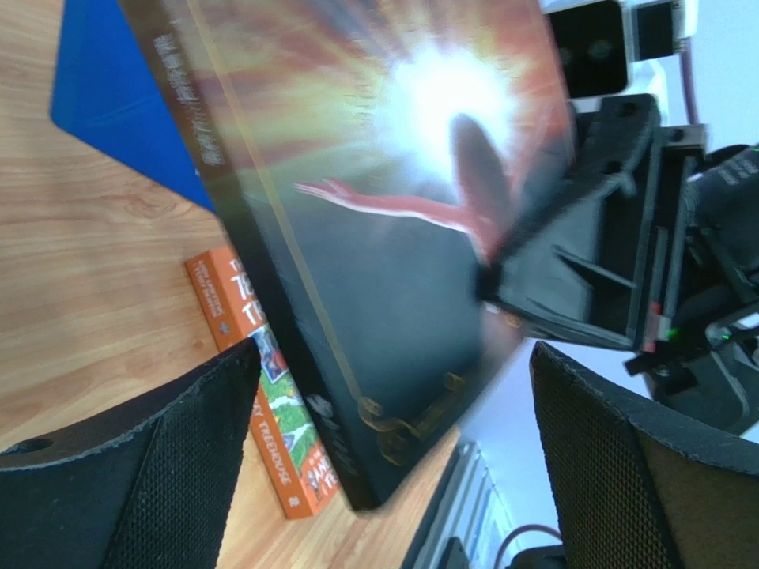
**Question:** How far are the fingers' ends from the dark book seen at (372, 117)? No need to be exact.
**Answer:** roughly 0.07 m

